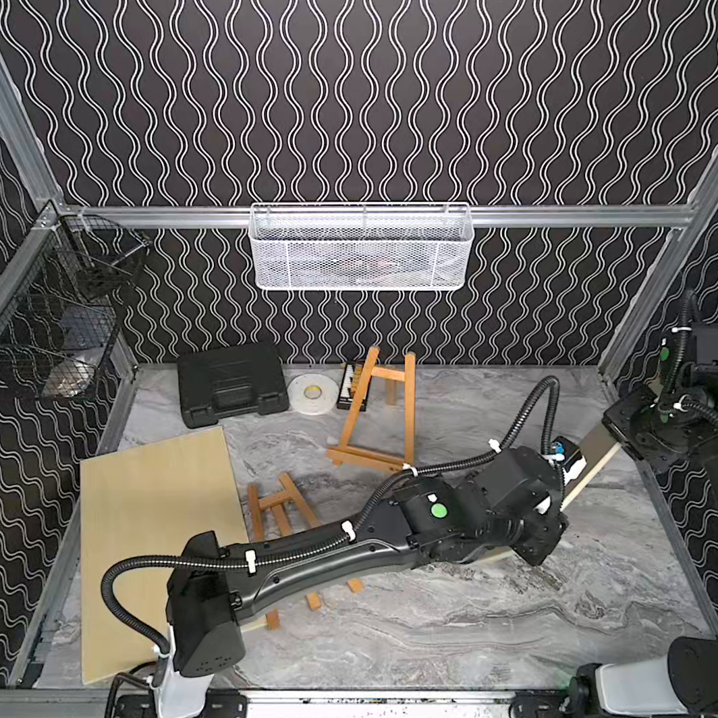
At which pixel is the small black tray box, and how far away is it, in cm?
(343, 401), 114.3 cm
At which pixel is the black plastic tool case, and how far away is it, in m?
(214, 384), 1.120 m
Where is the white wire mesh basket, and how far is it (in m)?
(387, 241), 0.611 m
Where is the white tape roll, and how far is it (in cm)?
(309, 393), 117.9 cm
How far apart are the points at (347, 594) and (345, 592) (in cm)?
0.5
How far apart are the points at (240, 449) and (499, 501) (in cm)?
68.9
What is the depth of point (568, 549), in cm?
94.5
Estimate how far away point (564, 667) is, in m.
0.81
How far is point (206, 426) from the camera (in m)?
1.11
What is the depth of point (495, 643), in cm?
83.5
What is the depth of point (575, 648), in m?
0.83
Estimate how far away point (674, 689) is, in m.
0.48
